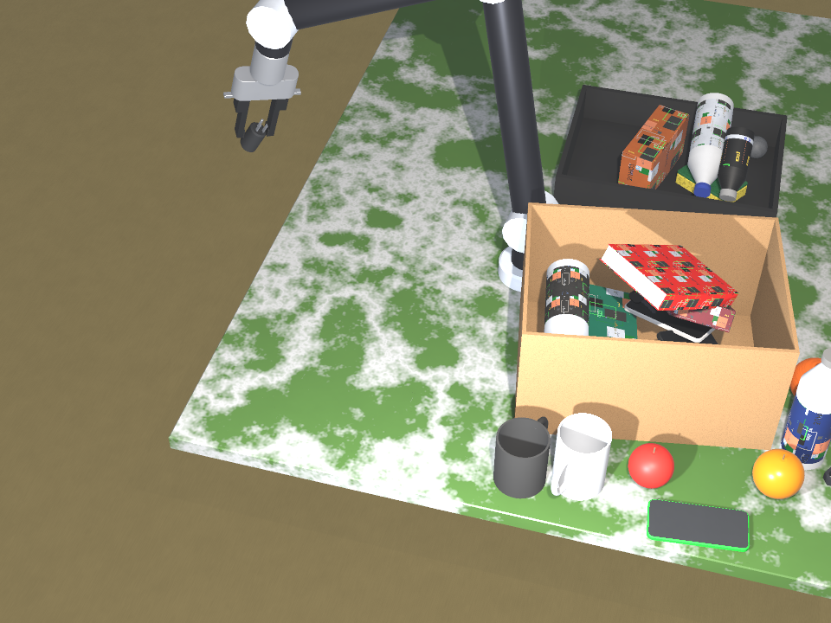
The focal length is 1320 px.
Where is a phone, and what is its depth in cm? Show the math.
Position in the image: (698, 525)
Edges: (647, 518), (749, 532)
Apparent span = sqrt((749 - 647)^2 + (532 - 518)^2) = 103 px
True span ≈ 14.8 cm
Depth = focal length * true span / apparent span = 1320 * 14.8 / 103 = 189.7 cm
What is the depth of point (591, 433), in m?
1.988
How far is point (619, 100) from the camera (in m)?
2.616
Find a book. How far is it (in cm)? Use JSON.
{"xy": [668, 277], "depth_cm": 197.9}
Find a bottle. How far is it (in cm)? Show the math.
Position in the image: (567, 298)
Edges: (545, 296), (588, 297)
Apparent span = sqrt((588 - 545)^2 + (297 - 296)^2) = 43 px
True span ≈ 6.8 cm
Depth = focal length * true span / apparent span = 1320 * 6.8 / 43 = 208.7 cm
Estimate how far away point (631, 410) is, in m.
2.021
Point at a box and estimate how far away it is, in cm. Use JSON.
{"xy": [654, 149], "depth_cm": 243.6}
